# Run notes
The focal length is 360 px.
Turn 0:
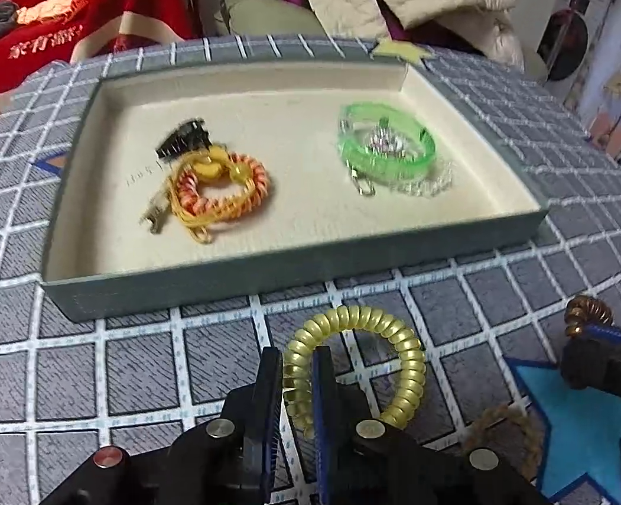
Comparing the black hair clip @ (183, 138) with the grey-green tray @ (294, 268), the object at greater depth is the black hair clip.
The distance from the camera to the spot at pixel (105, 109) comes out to 0.254 metres.
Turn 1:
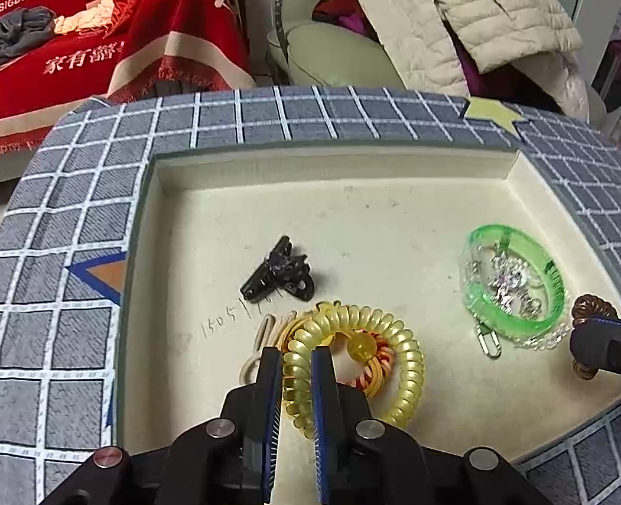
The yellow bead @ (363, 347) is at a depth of 0.151 metres.
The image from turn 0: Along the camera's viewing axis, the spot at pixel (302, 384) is 0.124 metres out.
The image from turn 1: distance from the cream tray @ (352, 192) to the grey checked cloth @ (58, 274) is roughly 0.205 metres
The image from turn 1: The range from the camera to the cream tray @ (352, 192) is 0.253 metres.
